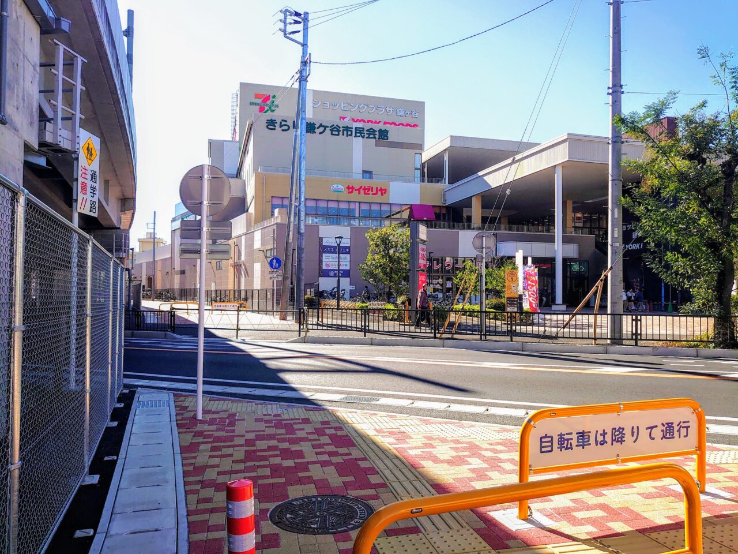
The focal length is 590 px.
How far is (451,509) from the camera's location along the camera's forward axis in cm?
288

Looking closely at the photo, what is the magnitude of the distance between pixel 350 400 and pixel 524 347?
10.3m

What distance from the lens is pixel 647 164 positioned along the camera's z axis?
1933 cm

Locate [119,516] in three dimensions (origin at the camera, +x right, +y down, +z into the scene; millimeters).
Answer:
(-1981, 1899, 4656)

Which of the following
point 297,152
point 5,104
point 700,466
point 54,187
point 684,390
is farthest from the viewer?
point 297,152

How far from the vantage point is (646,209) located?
20.4 m

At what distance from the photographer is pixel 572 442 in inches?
185

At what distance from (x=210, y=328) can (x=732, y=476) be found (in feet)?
79.5

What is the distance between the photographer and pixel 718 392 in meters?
10.5

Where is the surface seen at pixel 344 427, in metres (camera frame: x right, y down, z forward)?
(-0.33, 2.00, 7.84)

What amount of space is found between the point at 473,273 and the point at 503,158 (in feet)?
123

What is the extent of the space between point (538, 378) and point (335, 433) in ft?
19.9

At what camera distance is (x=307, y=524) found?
15.1ft

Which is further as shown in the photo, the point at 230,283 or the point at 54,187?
the point at 230,283

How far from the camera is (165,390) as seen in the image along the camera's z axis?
1082 cm

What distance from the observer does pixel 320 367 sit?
45.2ft

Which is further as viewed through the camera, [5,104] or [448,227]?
[448,227]

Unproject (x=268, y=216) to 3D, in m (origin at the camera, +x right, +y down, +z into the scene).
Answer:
(-9.00, -5.42, 52.84)

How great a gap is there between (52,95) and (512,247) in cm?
3817

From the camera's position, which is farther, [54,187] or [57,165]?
[54,187]

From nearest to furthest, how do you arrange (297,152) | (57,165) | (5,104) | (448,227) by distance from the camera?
1. (5,104)
2. (57,165)
3. (297,152)
4. (448,227)

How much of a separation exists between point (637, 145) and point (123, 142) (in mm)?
33250

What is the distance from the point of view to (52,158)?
43.7 feet
